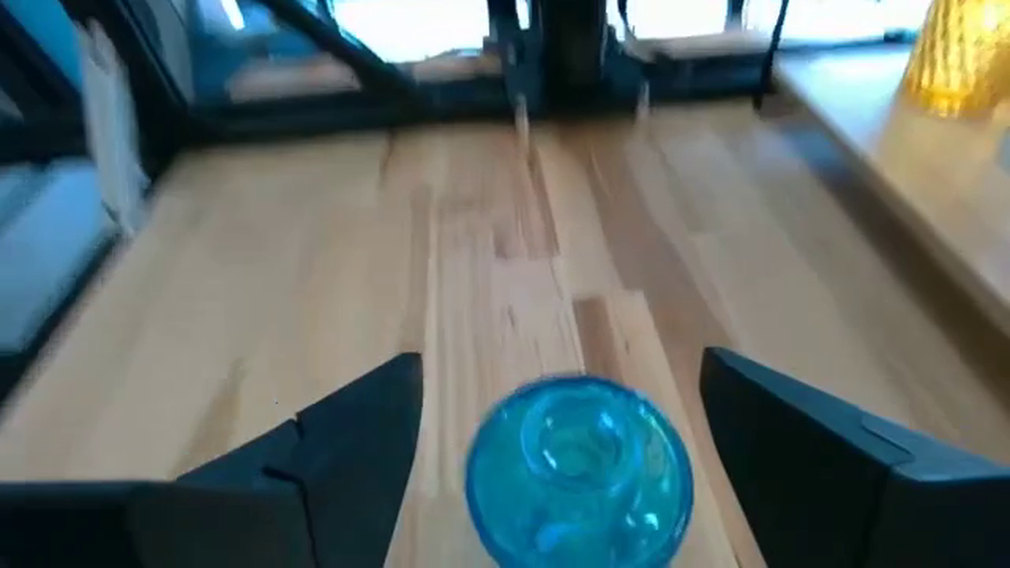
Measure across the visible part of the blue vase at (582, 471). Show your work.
Real span ≈ 6.9 cm
Edges: (467, 471), (690, 471)
Apparent span = 690 - 467 = 223 px
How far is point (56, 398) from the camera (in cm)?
28.4
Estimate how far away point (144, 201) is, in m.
0.42
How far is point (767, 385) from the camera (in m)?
0.08
